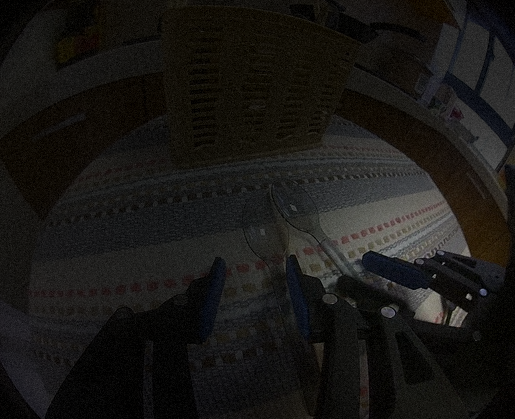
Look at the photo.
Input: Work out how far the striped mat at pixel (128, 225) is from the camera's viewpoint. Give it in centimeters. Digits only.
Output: 13.5
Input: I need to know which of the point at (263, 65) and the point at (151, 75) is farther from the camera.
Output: point at (151, 75)
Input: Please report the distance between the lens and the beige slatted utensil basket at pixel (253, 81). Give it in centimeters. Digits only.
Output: 13.1
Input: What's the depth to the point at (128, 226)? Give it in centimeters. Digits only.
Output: 13.5
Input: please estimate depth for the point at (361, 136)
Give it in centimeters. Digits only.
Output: 28.8
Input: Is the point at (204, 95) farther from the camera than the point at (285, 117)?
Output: no
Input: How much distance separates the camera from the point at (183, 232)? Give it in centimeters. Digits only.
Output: 14.1
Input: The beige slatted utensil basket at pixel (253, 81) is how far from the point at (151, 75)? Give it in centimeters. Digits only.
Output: 19.4
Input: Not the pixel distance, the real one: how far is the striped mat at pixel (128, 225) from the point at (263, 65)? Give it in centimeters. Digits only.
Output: 16.5
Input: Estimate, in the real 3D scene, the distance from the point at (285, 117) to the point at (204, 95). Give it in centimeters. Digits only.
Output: 8.2
